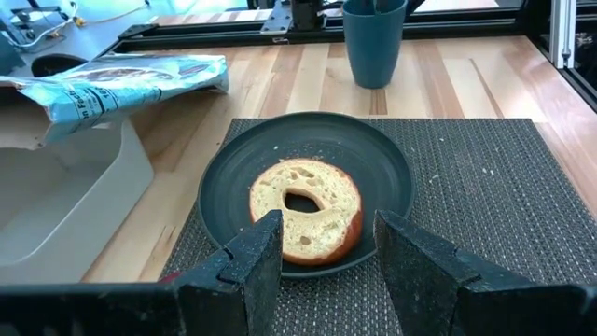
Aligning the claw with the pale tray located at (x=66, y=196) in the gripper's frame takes 27.3 cm to the left and 8.5 cm down.
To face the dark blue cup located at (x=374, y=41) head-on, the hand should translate 7.8 cm to the right and 7.9 cm up.
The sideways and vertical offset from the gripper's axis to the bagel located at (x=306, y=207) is 0.6 cm to the left and 7.2 cm down.
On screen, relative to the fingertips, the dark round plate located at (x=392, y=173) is higher.
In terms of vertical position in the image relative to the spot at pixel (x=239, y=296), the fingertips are further up.
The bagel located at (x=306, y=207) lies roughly 17.0 cm from the fingertips.
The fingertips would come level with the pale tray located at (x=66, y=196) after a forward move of 20.6 cm.
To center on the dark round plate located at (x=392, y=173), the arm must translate right.
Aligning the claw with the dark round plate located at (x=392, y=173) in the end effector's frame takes 7.7 cm to the right and 4.6 cm down.
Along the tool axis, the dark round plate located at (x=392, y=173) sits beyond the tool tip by 17.8 cm.
